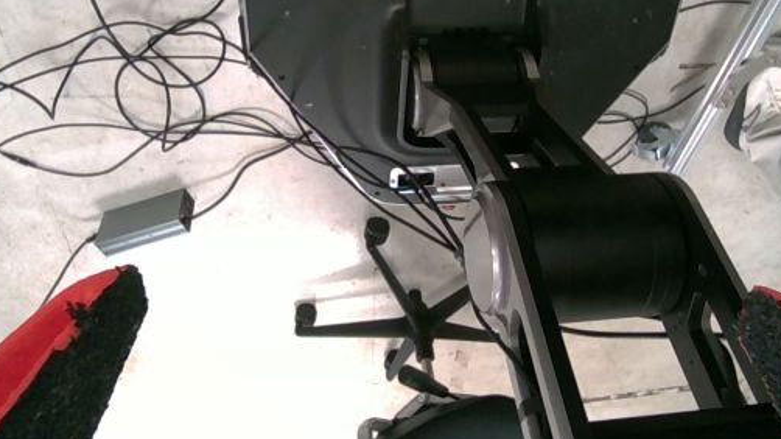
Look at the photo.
What's the physical length of the small grey box?
a: 0.22 metres
b: 0.12 metres
c: 0.06 metres
a
Depth to the black stand at [420, 324], please.
a: 1.58 metres
b: 3.39 metres
c: 7.25 metres
a
how wide would u say the small grey box is
a: 0.09 metres
b: 0.05 metres
a
